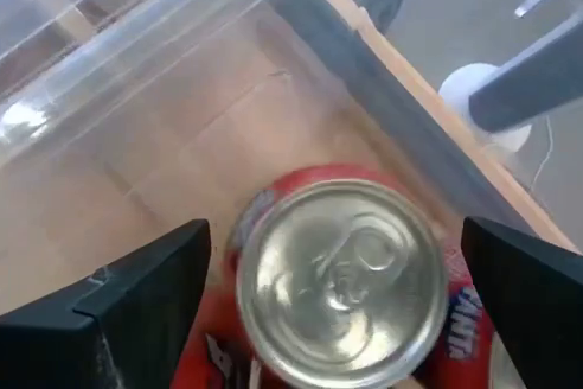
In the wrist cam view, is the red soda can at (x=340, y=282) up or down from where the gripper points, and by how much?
6 millimetres down
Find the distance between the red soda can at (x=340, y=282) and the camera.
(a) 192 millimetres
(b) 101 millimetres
(b) 101 millimetres
